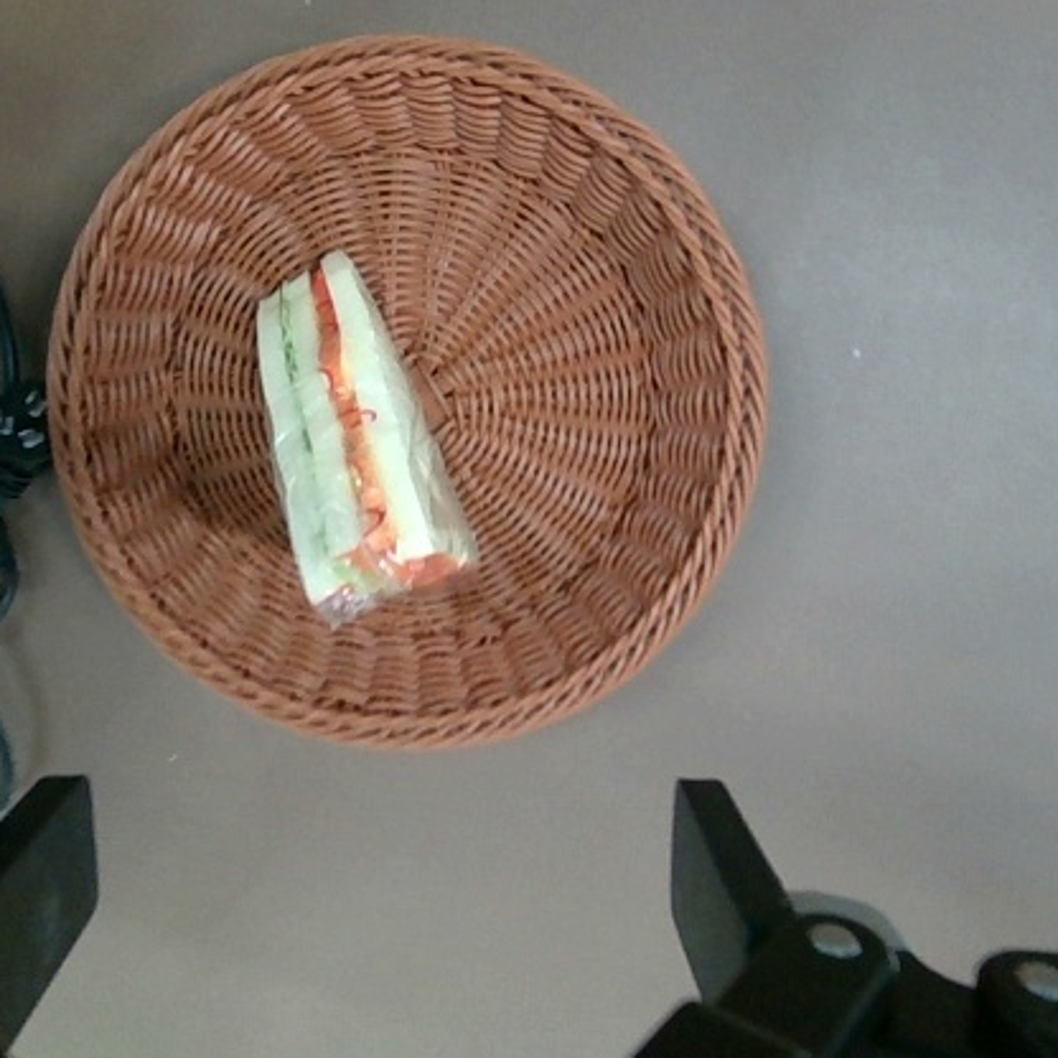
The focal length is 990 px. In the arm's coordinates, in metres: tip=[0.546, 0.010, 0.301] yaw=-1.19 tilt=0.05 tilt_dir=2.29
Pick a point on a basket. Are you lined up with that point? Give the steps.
Basket: pixel (550, 270)
Going straight down, the gripper lands at: (464, 477)
Offset right in the image: about 0.038 m
Offset up in the image: about 0.090 m
Image right, in the arm's axes = (cos(yaw), sin(yaw)) = (cos(-1.19), sin(-1.19)) = (0.372, -0.928)
Image up, in the arm's axes = (-sin(yaw), cos(yaw)) = (0.928, 0.372)
Move = offset right * image right + offset up * image up = 0.038 * (0.372, -0.928) + 0.090 * (0.928, 0.372) = (0.098, -0.002) m
New position = tip + move = (0.546, 0.010) + (0.098, -0.002) = (0.644, 0.008) m
Distance to move = sqrt(0.098^2 + (-0.002)^2) = 0.098 m
Lined up (within 0.02 m)? 0.098 >= 0.02, so no
